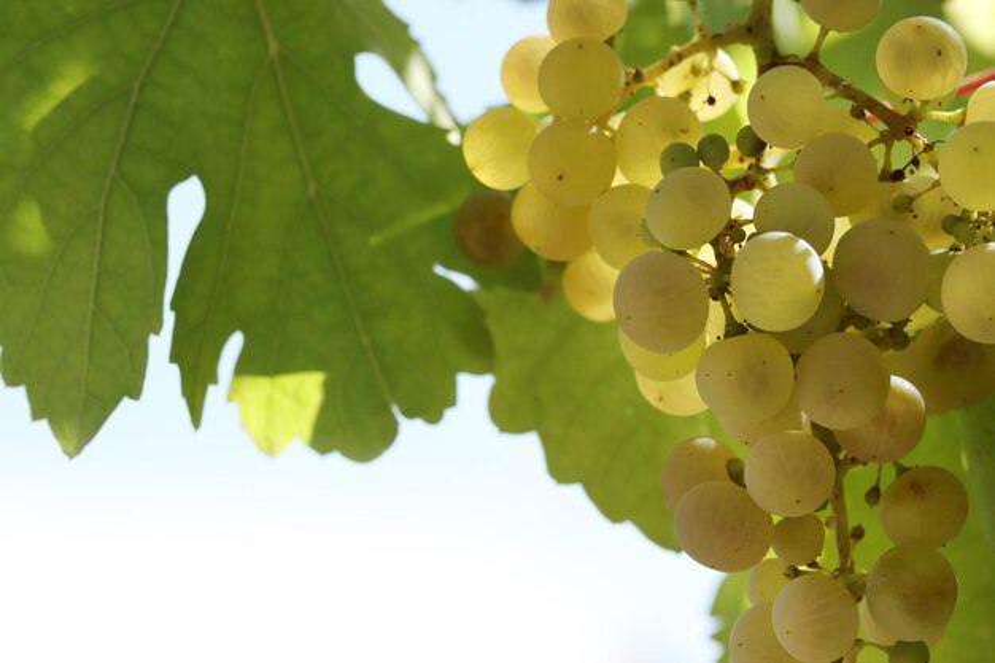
How much distance separates the camera from the single round grape at (662, 301)? Tell me briefly.
Depth: 304 millimeters.
How much distance separates the camera from the grape at (882, 269)? Tell me briefly.
Depth: 301 millimeters.
How much distance separates the camera from the green leaf at (584, 407)? Tell me briefly.
Depth: 421 millimeters.
How much distance separates the camera from pixel (693, 201)? Tell me briefly.
Depth: 309 millimeters.
How much distance separates the camera from pixel (353, 275)? Tell me briefly.
Depth: 421 millimeters.
How much distance separates the camera from pixel (393, 299)? Tell me briefly.
Depth: 422 millimeters.
